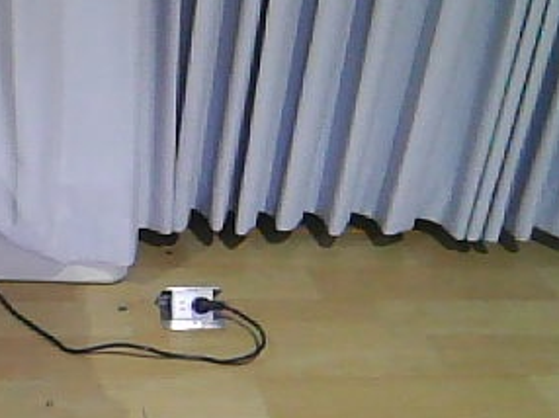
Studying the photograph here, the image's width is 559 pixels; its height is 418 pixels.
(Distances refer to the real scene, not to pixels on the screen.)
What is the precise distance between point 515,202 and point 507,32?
40.0 centimetres

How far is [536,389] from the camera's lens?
179.7 cm

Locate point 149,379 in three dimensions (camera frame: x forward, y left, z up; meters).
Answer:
(1.661, 0.219, -0.295)

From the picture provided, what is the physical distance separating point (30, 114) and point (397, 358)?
0.792m

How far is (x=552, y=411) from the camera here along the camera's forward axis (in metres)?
1.748

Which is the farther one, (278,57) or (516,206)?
(516,206)

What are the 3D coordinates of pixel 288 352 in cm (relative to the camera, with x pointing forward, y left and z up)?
(180.8, -1.7, -26.4)

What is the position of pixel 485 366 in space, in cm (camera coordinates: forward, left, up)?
(184.1, -36.5, -28.6)

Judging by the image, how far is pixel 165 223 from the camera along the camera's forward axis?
2021mm

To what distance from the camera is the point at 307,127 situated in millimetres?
2018

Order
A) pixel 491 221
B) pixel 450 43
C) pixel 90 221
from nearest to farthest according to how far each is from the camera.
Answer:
pixel 90 221
pixel 450 43
pixel 491 221

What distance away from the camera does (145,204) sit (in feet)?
6.417

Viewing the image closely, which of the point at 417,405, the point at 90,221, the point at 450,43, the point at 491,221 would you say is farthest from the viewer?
the point at 491,221

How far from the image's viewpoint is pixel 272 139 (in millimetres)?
2059

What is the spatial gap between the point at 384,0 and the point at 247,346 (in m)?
0.698

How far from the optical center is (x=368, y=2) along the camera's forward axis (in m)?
1.952

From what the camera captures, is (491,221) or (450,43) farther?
(491,221)

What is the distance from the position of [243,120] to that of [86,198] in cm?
38.6

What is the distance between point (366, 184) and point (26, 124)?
78.1cm

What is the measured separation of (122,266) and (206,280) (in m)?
0.187

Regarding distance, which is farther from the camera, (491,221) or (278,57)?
(491,221)

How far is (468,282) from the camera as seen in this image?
6.931ft

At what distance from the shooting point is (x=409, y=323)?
6.343ft
